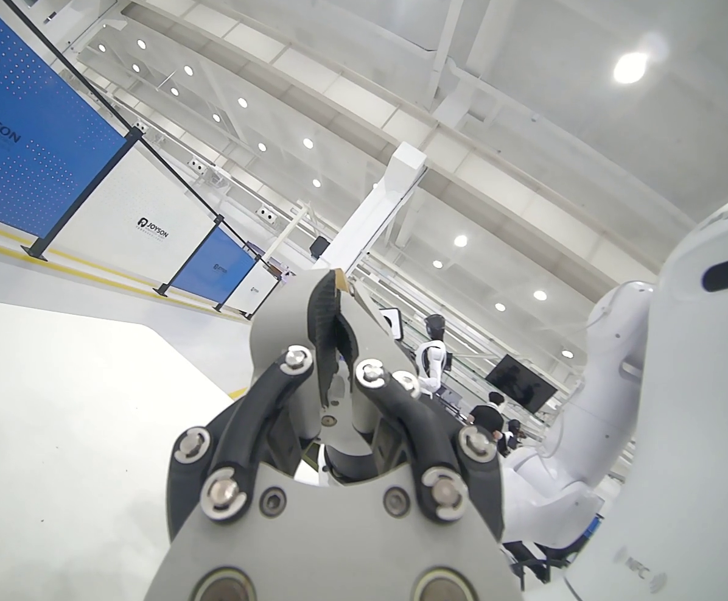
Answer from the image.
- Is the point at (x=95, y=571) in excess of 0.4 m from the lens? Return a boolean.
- False
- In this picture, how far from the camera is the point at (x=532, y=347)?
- Approx. 7.45 m.
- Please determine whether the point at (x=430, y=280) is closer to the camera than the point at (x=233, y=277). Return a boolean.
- False
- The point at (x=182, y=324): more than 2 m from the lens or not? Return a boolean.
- True
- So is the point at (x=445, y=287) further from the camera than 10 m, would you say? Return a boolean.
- False
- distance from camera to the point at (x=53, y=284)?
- Approx. 1.63 m.
